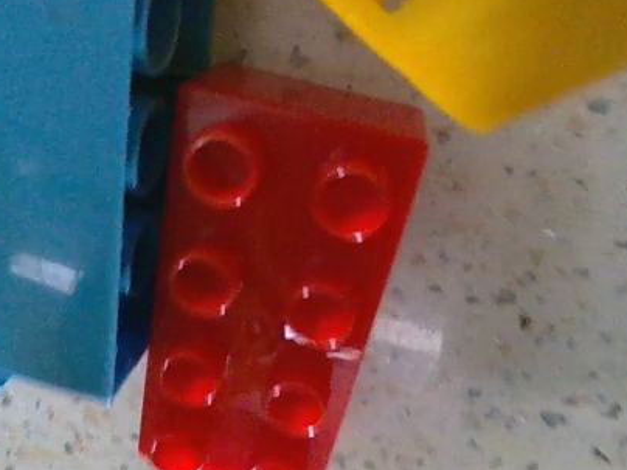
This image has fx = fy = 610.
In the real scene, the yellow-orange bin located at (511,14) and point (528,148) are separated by 4.6 cm, point to point.
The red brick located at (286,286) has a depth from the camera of 7.9 cm.
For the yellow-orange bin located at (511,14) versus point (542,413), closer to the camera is the yellow-orange bin located at (511,14).
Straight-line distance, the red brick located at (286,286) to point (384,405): 4.4 cm.
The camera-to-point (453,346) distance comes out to 10.5 cm.
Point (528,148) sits 9.1 cm from the camera.
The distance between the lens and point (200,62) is 8.9 cm.
